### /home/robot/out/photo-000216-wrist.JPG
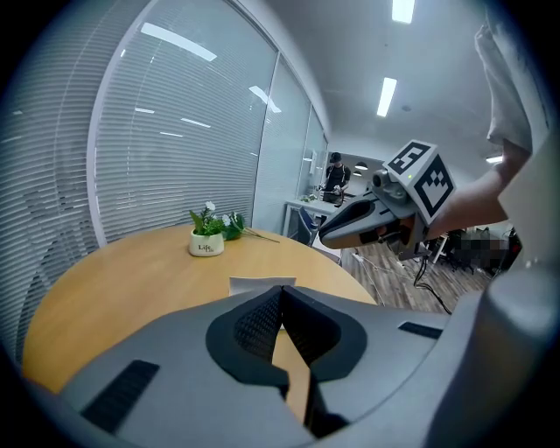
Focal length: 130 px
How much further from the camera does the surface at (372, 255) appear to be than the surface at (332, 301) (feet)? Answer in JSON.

{"result_ft": 7.0}

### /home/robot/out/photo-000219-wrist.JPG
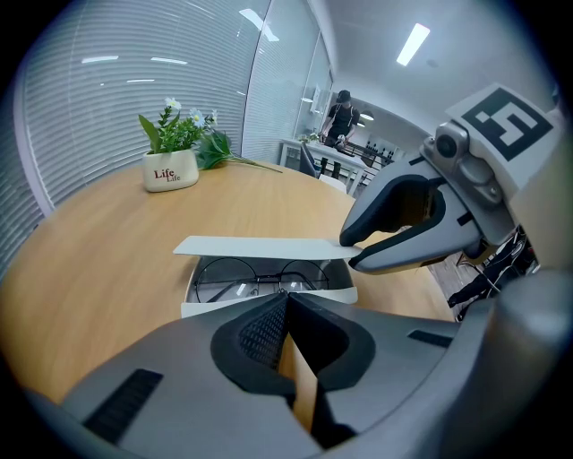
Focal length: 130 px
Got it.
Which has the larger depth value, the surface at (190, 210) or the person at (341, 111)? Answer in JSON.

{"result": "person at (341, 111)"}

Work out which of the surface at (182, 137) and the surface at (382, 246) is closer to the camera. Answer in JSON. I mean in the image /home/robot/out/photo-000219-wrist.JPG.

{"result": "surface at (382, 246)"}

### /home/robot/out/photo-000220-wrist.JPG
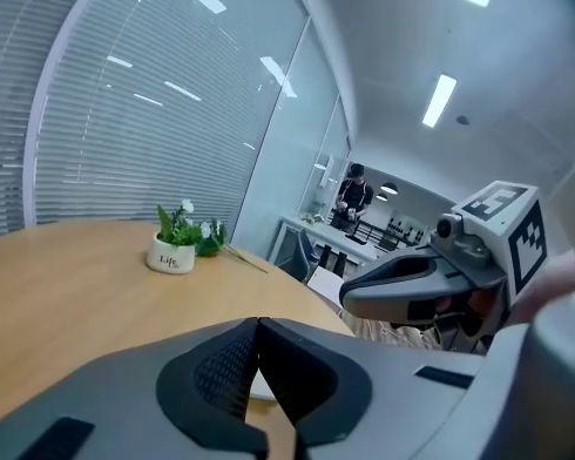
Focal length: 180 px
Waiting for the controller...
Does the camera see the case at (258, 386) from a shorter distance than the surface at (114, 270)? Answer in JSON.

{"result": true}

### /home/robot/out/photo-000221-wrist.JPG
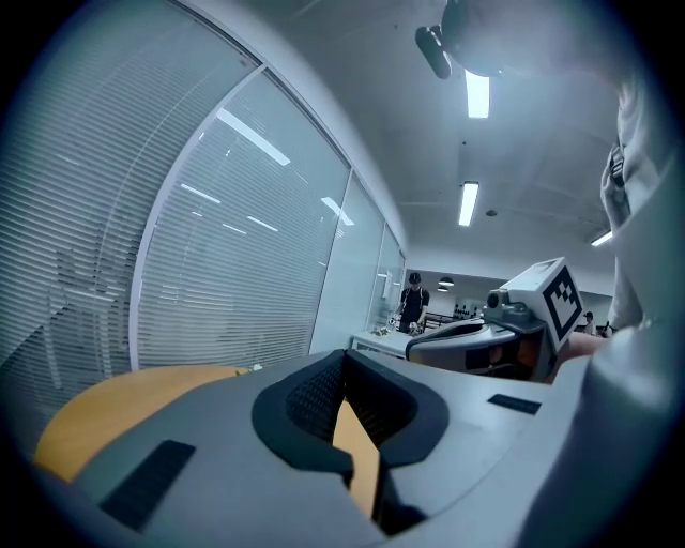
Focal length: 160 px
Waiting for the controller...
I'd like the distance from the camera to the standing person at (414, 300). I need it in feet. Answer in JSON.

{"result_ft": 8.8}

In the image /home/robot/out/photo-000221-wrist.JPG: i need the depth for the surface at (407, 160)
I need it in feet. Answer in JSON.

{"result_ft": 8.1}

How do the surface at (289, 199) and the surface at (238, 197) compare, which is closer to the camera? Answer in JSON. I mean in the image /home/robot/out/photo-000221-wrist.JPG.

{"result": "surface at (238, 197)"}

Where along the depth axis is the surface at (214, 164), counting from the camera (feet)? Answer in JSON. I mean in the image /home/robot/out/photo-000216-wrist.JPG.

{"result_ft": 2.6}

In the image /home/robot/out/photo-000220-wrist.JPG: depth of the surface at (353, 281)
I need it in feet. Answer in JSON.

{"result_ft": 0.6}

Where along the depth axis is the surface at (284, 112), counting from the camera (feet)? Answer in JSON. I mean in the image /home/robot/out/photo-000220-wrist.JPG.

{"result_ft": 4.1}

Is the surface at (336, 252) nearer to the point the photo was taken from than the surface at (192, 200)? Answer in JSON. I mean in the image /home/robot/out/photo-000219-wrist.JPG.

{"result": true}

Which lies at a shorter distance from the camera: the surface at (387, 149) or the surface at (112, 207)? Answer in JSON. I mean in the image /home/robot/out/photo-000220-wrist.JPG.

{"result": "surface at (112, 207)"}

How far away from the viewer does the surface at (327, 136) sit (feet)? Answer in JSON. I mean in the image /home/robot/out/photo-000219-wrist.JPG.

{"result_ft": 6.5}

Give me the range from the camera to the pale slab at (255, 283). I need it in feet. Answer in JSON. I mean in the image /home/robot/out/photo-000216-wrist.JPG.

{"result_ft": 1.0}

